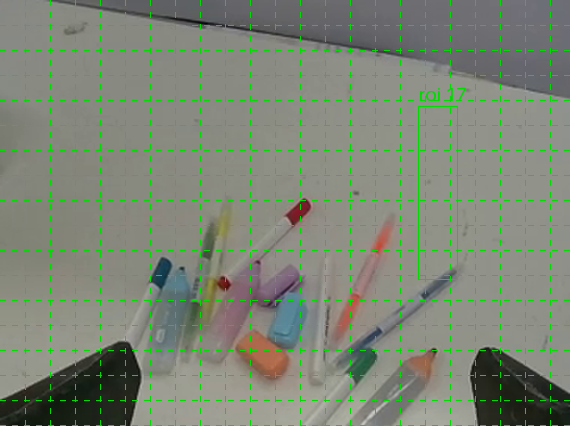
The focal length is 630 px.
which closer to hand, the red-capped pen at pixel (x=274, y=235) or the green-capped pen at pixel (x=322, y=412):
The green-capped pen.
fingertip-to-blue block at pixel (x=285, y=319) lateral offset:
Left: 0.03 meters.
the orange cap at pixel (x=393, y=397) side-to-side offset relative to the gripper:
Right: 0.05 meters.
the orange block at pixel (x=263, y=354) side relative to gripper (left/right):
Left.
